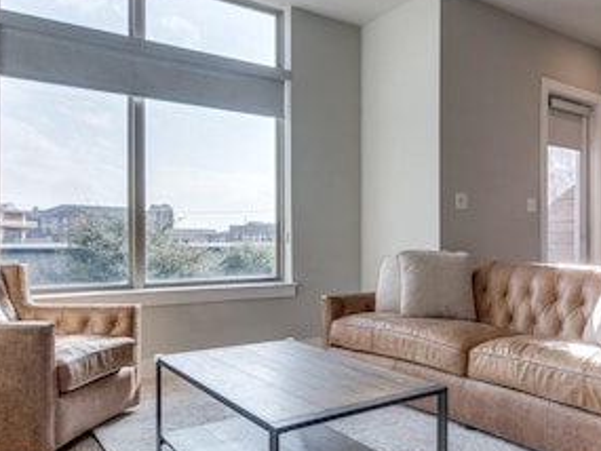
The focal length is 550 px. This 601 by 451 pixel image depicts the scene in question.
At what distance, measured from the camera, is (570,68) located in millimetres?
4798

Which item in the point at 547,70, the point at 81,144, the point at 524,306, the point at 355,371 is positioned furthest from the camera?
the point at 547,70

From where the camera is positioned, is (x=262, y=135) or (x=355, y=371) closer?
(x=355, y=371)

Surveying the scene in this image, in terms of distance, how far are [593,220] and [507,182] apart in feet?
4.37

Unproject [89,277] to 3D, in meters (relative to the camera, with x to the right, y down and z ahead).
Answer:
(-1.35, 0.36, 3.93)

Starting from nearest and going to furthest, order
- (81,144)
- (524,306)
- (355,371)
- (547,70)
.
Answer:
(355,371) < (524,306) < (81,144) < (547,70)

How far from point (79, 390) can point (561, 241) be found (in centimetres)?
416

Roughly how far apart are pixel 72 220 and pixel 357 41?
275cm

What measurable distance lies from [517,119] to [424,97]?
0.91 metres

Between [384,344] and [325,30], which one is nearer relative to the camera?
[384,344]

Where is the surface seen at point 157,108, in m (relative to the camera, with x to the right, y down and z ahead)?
(-0.97, -0.82, 4.18)

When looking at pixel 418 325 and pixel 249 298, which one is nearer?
pixel 418 325

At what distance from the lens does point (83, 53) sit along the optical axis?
12.8 ft

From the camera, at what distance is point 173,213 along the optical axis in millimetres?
4204

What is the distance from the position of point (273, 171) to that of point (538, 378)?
9.68ft

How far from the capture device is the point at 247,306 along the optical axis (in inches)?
171

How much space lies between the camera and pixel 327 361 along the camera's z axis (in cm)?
235

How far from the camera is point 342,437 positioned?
7.55ft

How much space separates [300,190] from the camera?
4.60 metres

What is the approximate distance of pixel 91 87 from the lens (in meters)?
3.94

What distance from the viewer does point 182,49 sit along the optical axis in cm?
423

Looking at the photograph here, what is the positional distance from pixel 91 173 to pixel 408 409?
2.58 m

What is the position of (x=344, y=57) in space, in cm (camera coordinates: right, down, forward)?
(43, -146, 484)
